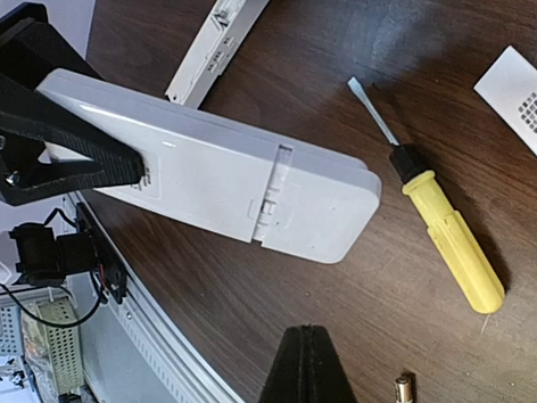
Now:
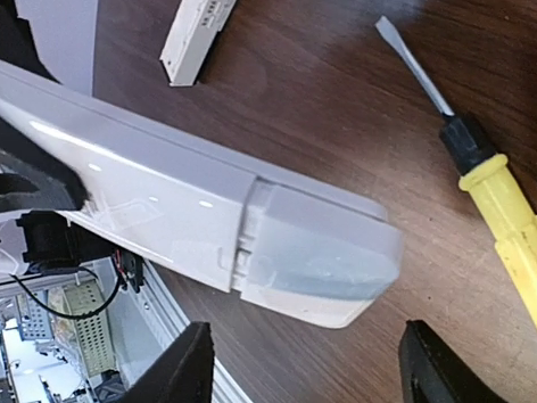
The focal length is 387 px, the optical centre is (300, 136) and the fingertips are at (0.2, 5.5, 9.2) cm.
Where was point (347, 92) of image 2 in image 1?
[324, 128]
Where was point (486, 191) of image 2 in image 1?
[420, 194]
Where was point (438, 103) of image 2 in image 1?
[389, 136]
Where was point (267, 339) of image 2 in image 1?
[252, 329]
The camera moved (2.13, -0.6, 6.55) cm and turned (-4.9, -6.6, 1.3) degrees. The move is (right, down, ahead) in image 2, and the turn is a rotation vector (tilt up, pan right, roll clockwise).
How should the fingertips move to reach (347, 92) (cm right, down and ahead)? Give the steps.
In image 1: (324, 128)
Lens distortion: small
Corrected for the turn = (324, 128) rotated by (4.9, 6.6, -1.3) degrees = (369, 93)
Parallax in x = 369 - 347 = 22 px
Pixels from centre = 369 - 300 = 69 px
Depth = (focal length * move right - pixels from centre * move ahead) / parallax = (387 * 2.13 - 69 * 6.55) / 22 = (824.31 - 451.95) / 22 = 372.36 / 22 = 16.9 cm
Right of the camera = (x - centre x) * depth / focal length = (347 - 300) * 16.9 / 387 = 2.1 cm
Down from the camera = (y - centre y) * depth / focal length = (92 - 136) * 16.9 / 387 = -1.9 cm
From the fingertips = (right, down, depth) - fingertips = (2.1, -1.9, 16.9) - (0.2, 5.5, 9.2) = (1.9, -7.4, 7.7) cm
Would the fingertips close on that exact spot? no
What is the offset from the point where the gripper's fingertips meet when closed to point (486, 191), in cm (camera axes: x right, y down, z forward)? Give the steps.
In image 1: (420, 194)
Lens distortion: large, but it has little effect on this depth
Corrected for the turn = (420, 194) rotated by (4.9, 6.6, -1.3) degrees = (471, 159)
Parallax in y = 159 - 191 = -32 px
Pixels from centre = 159 - 136 = 23 px
Depth = (focal length * move down - pixels from centre * move ahead) / parallax = (387 * (-0.6) - 23 * 6.55) / (-32) = (-232.2 - 150.65) / (-32) = -382.85 / (-32) = 12.0 cm
Right of the camera ~ 6.3 cm
Down from the camera ~ 1.9 cm
From the fingertips = (right, down, depth) - fingertips = (6.3, 1.9, 12.0) - (0.2, 5.5, 9.2) = (6.1, -3.6, 2.8) cm
Would the fingertips close on that exact spot? no
